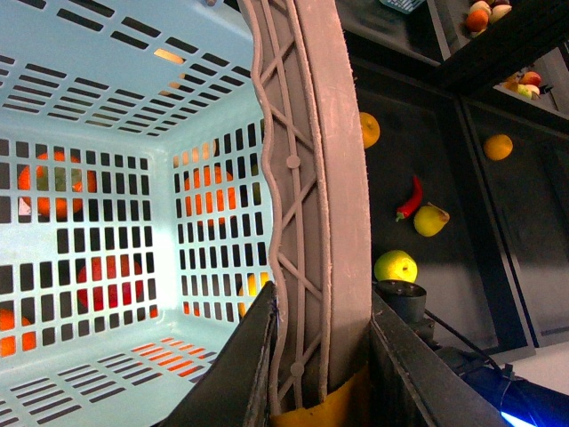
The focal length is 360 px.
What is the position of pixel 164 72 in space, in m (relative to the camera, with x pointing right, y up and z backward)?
(-0.085, 0.103, -0.252)

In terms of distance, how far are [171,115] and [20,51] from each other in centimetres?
12.2

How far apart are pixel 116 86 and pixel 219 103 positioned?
0.080 meters

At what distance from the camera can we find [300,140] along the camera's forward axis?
0.084 m

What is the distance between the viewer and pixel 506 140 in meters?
1.058

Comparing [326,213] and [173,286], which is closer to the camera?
[326,213]

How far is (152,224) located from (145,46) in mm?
182

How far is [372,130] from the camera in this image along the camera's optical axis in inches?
31.49

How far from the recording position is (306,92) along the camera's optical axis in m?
0.081

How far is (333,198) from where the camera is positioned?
7.9 centimetres

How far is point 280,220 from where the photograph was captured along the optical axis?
0.085m

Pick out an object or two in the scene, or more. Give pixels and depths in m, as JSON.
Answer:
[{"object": "grey basket handle", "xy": [311, 178], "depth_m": 0.081}]

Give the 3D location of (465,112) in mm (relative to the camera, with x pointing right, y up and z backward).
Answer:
(532, 306, -1032)

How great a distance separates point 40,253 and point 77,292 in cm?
4.4

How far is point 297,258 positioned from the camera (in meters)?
0.083

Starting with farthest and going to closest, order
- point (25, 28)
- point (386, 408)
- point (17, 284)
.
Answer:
point (17, 284) → point (25, 28) → point (386, 408)

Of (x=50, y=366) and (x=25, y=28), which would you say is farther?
(x=50, y=366)

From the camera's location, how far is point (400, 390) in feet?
0.228
